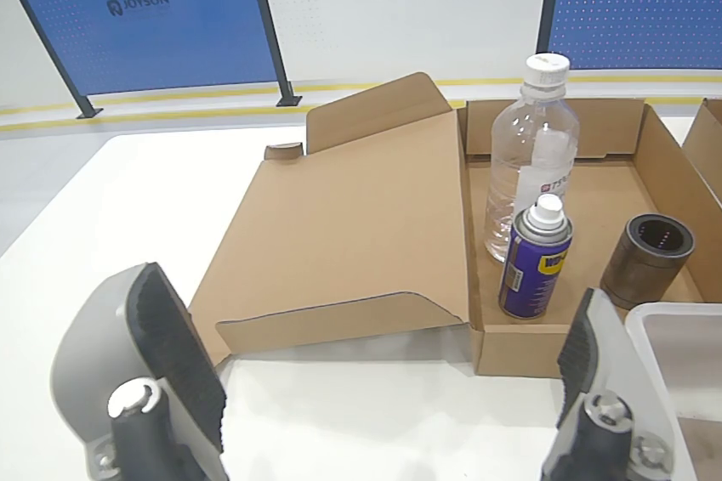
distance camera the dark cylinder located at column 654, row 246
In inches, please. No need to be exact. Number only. 13
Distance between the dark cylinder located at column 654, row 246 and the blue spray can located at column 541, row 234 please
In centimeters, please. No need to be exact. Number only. 12
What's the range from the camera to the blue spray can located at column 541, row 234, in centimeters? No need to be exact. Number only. 29
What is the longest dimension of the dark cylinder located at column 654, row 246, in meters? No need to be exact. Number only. 0.08
